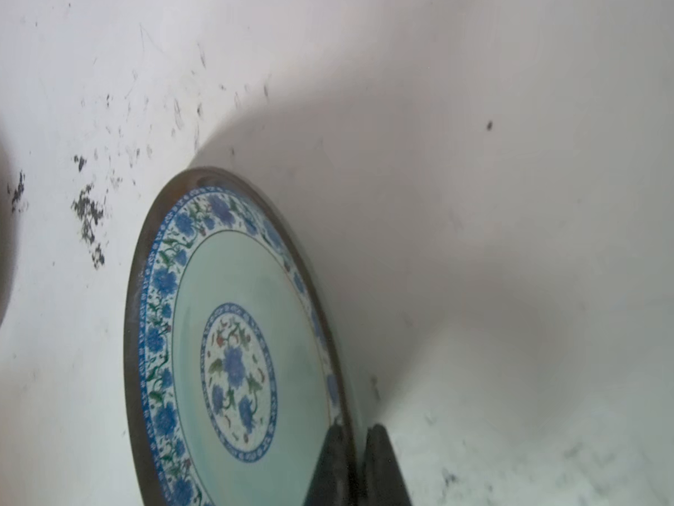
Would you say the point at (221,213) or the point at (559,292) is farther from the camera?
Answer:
point at (221,213)
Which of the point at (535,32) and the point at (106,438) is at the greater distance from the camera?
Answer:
point at (106,438)
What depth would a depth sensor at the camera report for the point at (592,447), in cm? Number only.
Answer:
10
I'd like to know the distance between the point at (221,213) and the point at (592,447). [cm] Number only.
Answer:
14
